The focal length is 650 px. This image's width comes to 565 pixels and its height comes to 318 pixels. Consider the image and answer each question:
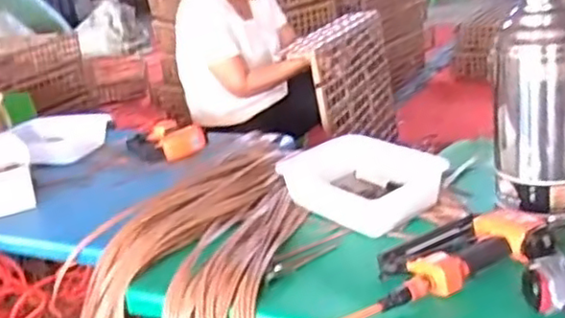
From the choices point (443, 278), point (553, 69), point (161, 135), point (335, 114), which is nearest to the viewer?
point (443, 278)

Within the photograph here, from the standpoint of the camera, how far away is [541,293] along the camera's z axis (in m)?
0.81

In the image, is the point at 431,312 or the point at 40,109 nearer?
the point at 431,312

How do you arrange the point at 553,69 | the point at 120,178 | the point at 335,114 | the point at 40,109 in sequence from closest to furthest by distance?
the point at 553,69 → the point at 120,178 → the point at 335,114 → the point at 40,109

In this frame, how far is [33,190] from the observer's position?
4.309ft

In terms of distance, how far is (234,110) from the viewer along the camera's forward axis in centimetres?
194.9

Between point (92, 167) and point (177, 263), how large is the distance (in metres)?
0.50

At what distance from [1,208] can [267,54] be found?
908mm

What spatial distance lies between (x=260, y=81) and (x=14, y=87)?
3.962 feet

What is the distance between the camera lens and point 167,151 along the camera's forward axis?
4.767 ft

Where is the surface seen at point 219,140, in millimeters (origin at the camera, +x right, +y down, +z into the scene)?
(-147, -44, 1508)

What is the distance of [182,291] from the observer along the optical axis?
0.96m

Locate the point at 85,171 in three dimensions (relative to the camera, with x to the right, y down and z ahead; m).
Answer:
(-0.434, 0.028, 1.435)

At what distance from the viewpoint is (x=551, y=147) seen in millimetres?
1034

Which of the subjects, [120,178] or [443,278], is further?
[120,178]

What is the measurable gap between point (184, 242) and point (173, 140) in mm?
434

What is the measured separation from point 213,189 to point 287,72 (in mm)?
721

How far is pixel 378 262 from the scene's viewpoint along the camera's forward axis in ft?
3.18

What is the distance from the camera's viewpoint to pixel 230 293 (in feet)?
3.05

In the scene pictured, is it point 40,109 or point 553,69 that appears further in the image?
point 40,109

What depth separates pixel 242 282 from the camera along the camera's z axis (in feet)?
3.08

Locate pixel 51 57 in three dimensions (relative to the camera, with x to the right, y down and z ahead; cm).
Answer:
(-95.9, -42.0, 268.0)

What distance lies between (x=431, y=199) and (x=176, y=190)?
45.7 centimetres
